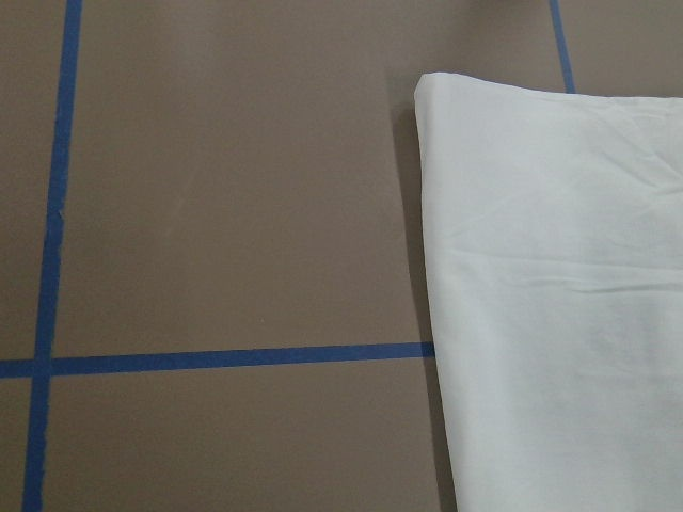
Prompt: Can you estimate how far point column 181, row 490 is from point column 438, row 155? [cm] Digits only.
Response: 28.3

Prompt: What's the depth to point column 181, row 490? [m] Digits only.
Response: 0.279

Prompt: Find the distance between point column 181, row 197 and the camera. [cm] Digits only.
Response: 32.1

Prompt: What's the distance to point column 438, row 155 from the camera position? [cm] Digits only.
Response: 37.8

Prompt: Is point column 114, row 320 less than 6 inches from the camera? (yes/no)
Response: no

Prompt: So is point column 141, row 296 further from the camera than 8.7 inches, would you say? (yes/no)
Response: yes

